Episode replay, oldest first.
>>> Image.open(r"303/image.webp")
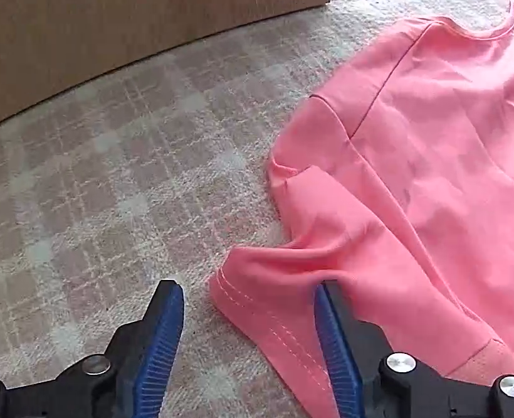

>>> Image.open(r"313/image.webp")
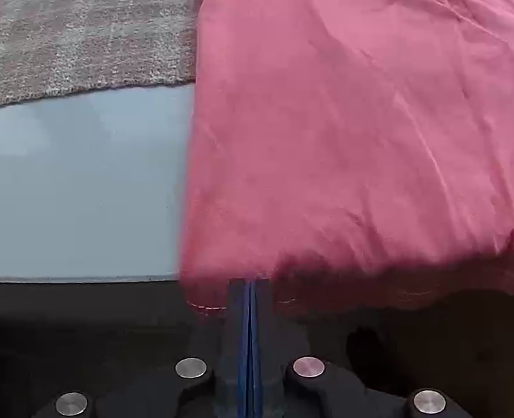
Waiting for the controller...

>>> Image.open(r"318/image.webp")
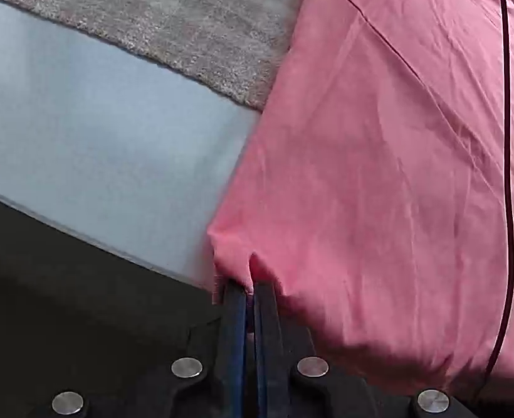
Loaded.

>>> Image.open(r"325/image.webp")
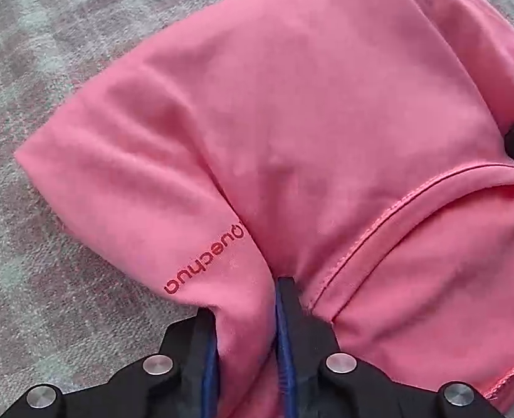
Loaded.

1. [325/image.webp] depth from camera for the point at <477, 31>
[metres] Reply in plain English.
The picture puts the point at <477, 31> at a depth of 0.140 meters.
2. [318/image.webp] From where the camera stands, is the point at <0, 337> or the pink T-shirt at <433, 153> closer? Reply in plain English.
Between the point at <0, 337> and the pink T-shirt at <433, 153>, the one more in the foreground is the point at <0, 337>.
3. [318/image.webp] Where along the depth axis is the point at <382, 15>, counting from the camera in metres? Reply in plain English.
The camera sees the point at <382, 15> at a depth of 0.232 meters.
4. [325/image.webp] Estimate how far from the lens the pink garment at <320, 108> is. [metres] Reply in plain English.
Looking through the camera, the pink garment at <320, 108> is about 0.127 meters away.
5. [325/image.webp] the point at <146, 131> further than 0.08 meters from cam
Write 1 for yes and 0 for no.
1
